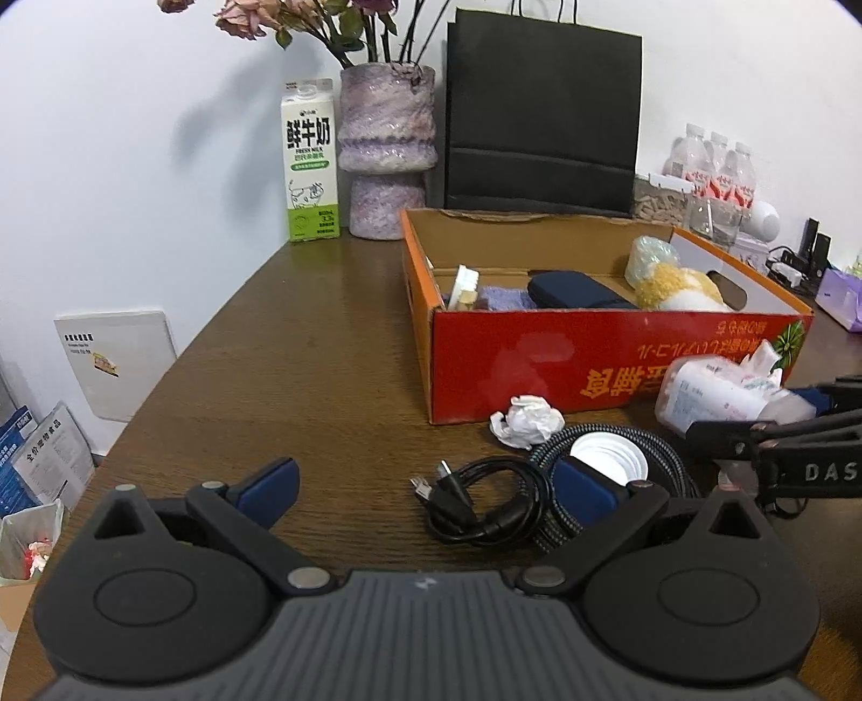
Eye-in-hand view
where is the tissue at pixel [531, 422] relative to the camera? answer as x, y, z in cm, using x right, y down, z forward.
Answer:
(5.0, 3.0, 19.0)
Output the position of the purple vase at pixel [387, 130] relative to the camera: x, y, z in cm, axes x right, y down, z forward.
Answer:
(-4.9, -28.0, 43.1)
